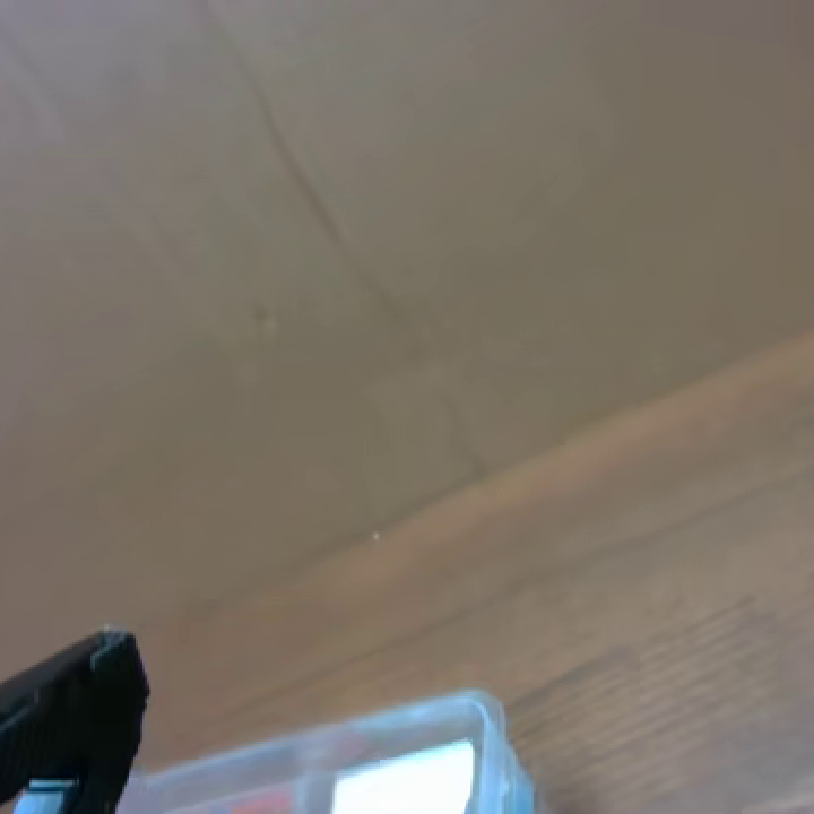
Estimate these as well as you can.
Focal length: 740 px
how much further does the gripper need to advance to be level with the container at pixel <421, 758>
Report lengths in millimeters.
About 196 mm along the axis.
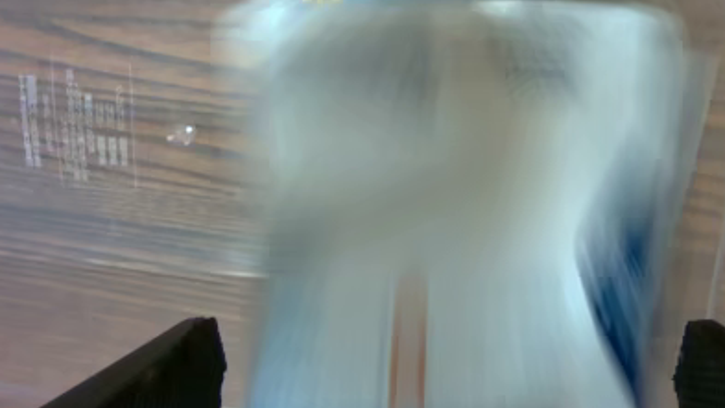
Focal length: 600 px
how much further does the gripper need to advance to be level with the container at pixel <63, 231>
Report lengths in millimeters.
About 121 mm along the axis.
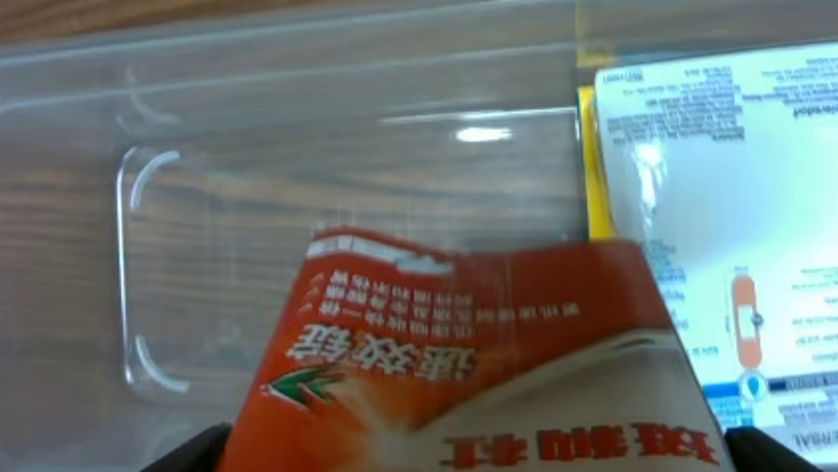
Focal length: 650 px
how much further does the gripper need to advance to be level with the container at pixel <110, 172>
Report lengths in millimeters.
About 194 mm along the axis.
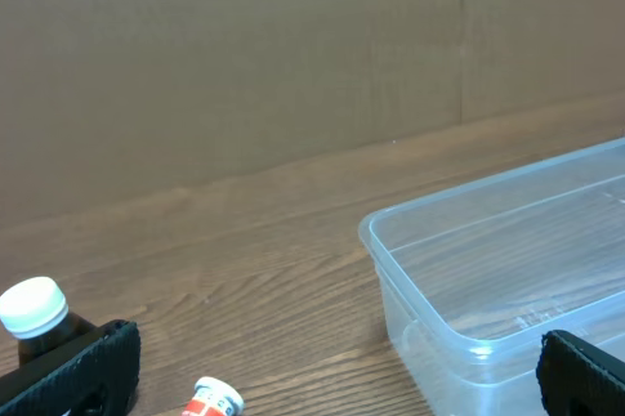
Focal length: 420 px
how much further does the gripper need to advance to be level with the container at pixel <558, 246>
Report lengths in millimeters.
About 232 mm along the axis.
